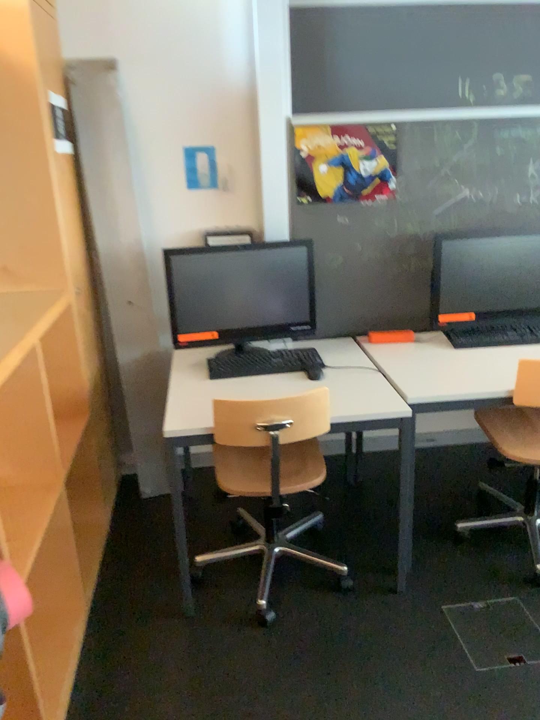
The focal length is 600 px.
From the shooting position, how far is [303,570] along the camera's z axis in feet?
7.40

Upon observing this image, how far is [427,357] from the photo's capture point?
2.41 m

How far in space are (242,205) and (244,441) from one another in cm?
130

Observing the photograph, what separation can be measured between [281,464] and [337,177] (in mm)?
1212

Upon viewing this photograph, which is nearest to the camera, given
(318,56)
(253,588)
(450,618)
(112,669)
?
(112,669)

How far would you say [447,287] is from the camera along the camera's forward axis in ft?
8.14

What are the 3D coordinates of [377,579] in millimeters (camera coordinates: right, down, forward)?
(404, 849, 2232)

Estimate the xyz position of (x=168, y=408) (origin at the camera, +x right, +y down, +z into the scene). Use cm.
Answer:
(-34, 19, 203)

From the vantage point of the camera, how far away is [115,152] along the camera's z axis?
252cm

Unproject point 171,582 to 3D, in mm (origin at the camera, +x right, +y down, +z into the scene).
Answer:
(-370, 876, 2273)

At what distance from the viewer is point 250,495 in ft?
6.90

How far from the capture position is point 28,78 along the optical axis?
6.66 feet

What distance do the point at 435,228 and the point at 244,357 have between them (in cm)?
102

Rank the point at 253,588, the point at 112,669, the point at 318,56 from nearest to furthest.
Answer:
the point at 112,669
the point at 253,588
the point at 318,56

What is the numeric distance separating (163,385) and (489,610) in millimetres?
1571

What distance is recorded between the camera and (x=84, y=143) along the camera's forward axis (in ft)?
8.15

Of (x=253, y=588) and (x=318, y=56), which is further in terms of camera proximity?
(x=318, y=56)

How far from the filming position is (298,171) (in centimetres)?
249

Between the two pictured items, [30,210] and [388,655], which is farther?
[30,210]

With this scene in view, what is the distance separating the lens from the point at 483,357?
2369mm

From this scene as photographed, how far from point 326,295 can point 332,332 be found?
0.55 feet

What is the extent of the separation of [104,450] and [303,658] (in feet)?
4.12

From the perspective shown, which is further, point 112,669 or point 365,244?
point 365,244
